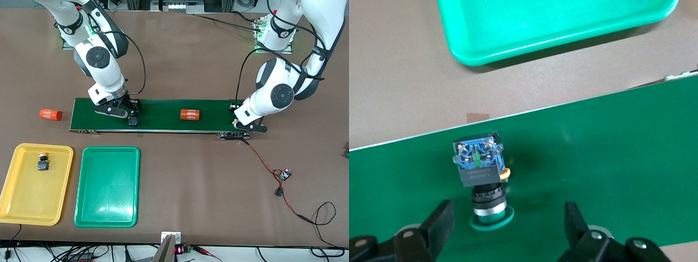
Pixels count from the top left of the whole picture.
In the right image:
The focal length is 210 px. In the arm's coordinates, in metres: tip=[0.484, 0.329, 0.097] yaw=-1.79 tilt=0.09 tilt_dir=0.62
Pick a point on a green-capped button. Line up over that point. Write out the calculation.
Green-capped button: at (480, 169)
Going straight down, the gripper lands at: (515, 193)
Offset right in the picture ≈ -0.021 m
Offset up in the picture ≈ 0.033 m
Picture right, in the arm's axes = (cos(yaw), sin(yaw)) = (cos(-1.79), sin(-1.79)) = (-0.217, -0.976)
Picture up, in the arm's axes = (-sin(yaw), cos(yaw)) = (0.976, -0.217)
Move = offset right × picture right + offset up × picture up = -0.021 × (-0.217, -0.976) + 0.033 × (0.976, -0.217) = (0.037, 0.013) m
New position = tip + move = (0.484, 0.329) + (0.037, 0.013) = (0.521, 0.342) m
Distance to move = √(0.037² + 0.013²) = 0.039 m
Lined up already (within 0.02 m)? 0.039 ≥ 0.02, so no
